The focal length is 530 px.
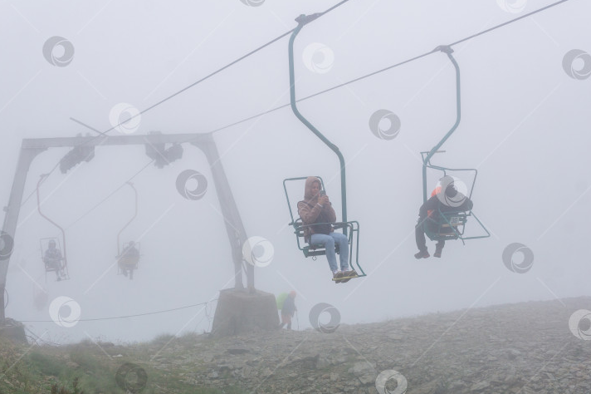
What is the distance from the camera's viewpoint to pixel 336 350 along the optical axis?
14.6 m

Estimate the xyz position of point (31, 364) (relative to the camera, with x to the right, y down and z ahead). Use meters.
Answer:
(-6.00, 3.81, 12.23)

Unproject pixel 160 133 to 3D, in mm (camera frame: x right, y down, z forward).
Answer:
(-4696, -2209, 18685)

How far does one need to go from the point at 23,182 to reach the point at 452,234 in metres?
14.9

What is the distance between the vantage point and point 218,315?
19.4 m

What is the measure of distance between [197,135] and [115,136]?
2.79m

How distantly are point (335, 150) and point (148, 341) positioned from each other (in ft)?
46.1

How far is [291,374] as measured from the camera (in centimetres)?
1367

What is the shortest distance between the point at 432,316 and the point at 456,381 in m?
6.24

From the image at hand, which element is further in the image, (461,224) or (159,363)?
(159,363)

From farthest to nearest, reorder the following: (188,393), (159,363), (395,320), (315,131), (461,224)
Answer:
(395,320) > (159,363) > (188,393) > (461,224) > (315,131)

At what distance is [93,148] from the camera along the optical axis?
19.1 m

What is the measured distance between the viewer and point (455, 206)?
995 cm

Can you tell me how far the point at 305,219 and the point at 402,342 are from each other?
23.7ft

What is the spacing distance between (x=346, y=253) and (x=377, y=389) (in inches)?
199

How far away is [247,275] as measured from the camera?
19.3 m

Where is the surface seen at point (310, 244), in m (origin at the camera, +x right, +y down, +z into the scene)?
(0.25, 0.81, 9.07)

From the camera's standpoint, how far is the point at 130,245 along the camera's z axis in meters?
24.7

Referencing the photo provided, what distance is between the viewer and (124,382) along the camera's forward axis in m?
12.6

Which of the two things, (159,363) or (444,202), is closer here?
(444,202)

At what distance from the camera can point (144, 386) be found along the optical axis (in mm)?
12564

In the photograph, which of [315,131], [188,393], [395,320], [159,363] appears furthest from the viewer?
[395,320]
